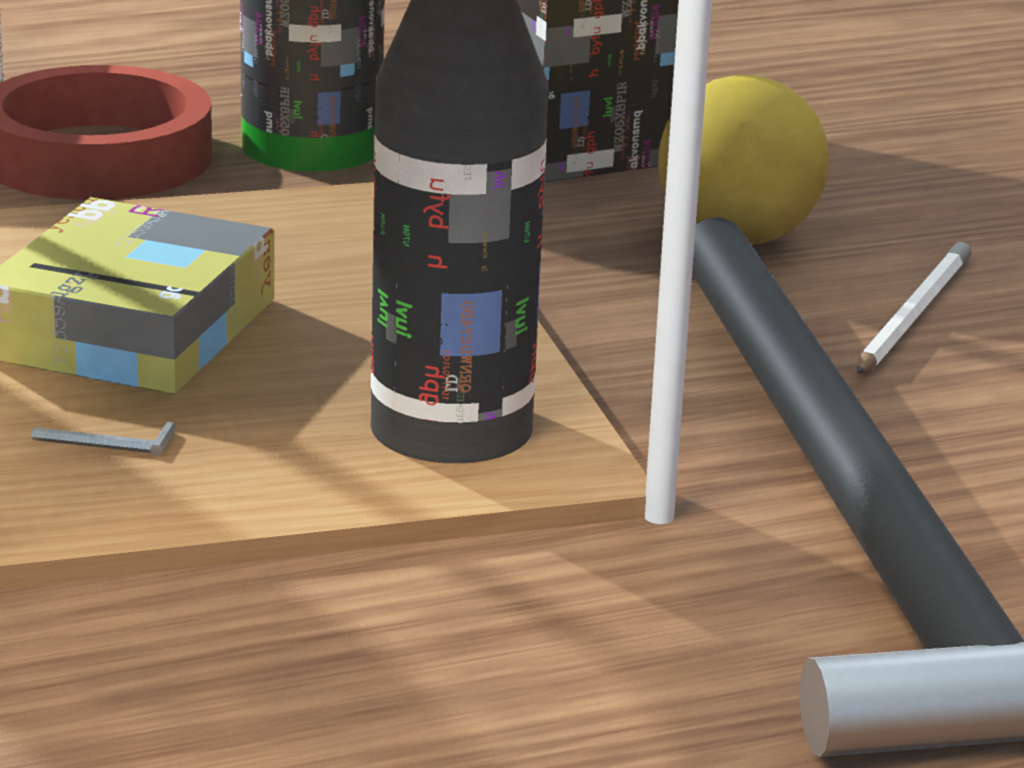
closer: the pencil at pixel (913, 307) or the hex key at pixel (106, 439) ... hex key
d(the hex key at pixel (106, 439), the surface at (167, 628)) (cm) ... 10
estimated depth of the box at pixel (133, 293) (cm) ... 88
